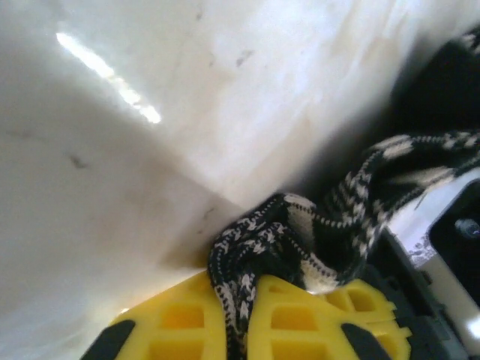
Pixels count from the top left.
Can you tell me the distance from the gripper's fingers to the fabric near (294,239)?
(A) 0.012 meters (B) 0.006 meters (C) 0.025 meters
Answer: C
